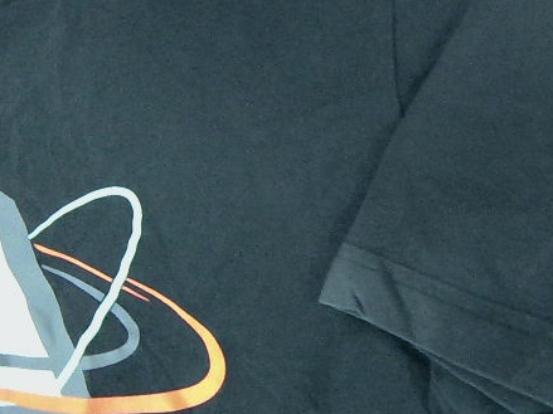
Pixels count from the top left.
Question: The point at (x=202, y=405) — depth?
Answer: 0.240 meters

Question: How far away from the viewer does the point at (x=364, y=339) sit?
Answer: 0.227 meters

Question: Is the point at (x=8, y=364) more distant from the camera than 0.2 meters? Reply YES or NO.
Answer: YES

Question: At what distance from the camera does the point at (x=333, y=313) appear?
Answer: 0.231 meters

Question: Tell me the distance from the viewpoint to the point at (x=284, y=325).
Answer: 0.235 meters

